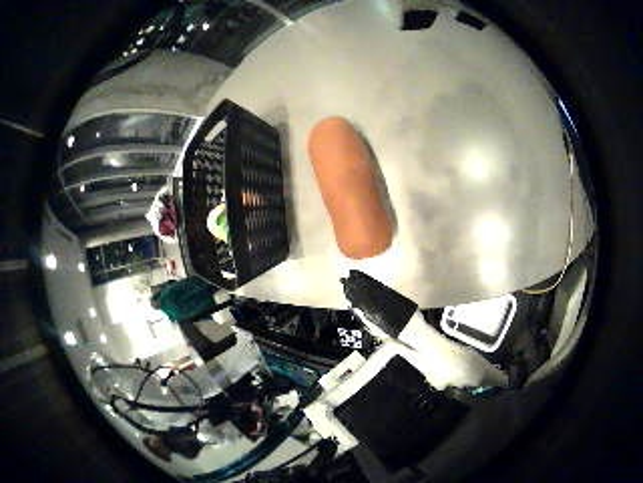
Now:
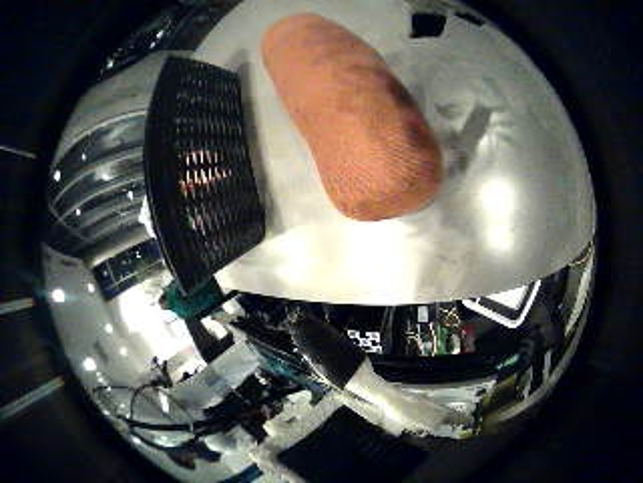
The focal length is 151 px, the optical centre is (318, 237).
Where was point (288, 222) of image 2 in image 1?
[306, 251]
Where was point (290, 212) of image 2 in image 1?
[308, 245]
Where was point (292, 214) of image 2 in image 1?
[310, 247]
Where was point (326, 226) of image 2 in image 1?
[331, 257]
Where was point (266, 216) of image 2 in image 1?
[290, 244]
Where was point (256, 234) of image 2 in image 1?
[282, 255]
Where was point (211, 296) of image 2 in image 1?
[204, 304]
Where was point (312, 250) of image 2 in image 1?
[320, 271]
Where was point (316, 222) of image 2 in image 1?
[325, 254]
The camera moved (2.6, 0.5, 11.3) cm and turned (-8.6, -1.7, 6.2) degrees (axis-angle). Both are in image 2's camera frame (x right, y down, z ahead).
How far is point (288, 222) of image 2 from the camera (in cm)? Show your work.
In image 1: (306, 251)
Lens distortion: small
With the camera's turn undone = (306, 251) rotated by (8.6, 1.7, -6.2) degrees = (311, 229)
Shift in x = 311 - 288 = 23 px
Pixels from centre = 311 - 318 = -7 px
Depth = (focal length * move right - pixels from centre * move ahead) / shift = (151 * 2.6 - (-7) * 11.3) / 23 = (392.6 - (-79.1)) / 23 = 471.7 / 23 = 20.5 cm
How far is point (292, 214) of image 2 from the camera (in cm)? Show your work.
In image 1: (310, 247)
Lens distortion: small
With the camera's turn undone = (310, 247) rotated by (8.6, 1.7, -6.2) degrees = (314, 225)
Shift in x = 314 - 292 = 22 px
Pixels from centre = 314 - 318 = -4 px
Depth = (focal length * move right - pixels from centre * move ahead) / shift = (151 * 2.6 - (-4) * 11.3) / 22 = (392.6 - (-45.2)) / 22 = 437.8 / 22 = 19.9 cm
